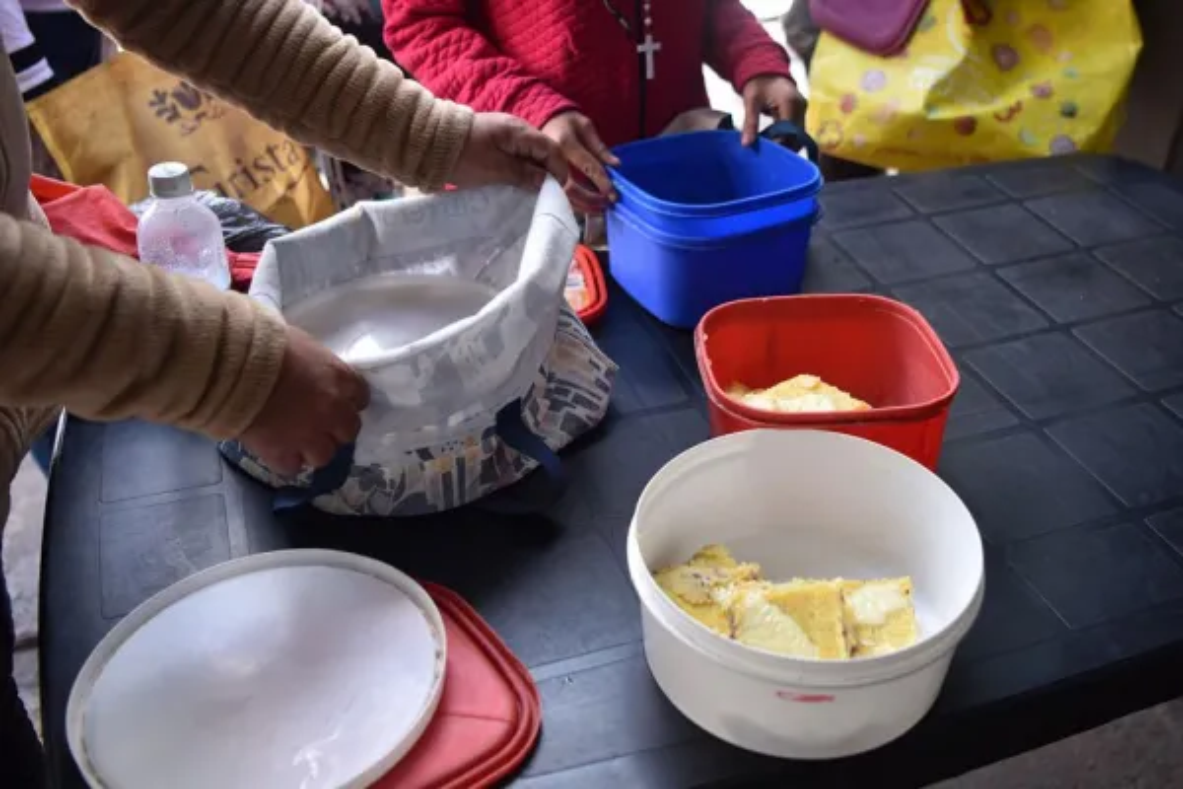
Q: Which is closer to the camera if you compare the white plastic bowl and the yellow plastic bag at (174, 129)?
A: white plastic bowl
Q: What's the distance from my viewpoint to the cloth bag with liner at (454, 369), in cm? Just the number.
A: 105.7
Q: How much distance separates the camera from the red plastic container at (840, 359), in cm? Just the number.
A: 122.4
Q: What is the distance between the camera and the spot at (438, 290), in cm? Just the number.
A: 121.6
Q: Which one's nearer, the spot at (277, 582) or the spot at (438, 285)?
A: spot at (277, 582)
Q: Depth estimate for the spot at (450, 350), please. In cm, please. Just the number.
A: 104.9
